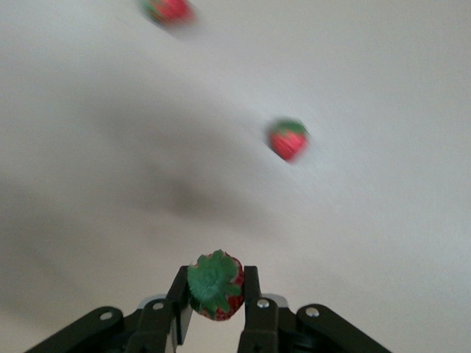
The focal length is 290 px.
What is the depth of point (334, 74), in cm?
24.7
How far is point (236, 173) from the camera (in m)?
0.263
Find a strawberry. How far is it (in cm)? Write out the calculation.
Location: (216, 277)
Endpoints: (215, 251), (215, 320)
Size in the image = 320 - 251 = 69 px
Actual size ≈ 3.2 cm
Distance = focal length · actual size / size in the image = 290 · 3.2 / 69 = 13.4 cm
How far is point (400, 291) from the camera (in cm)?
28.2
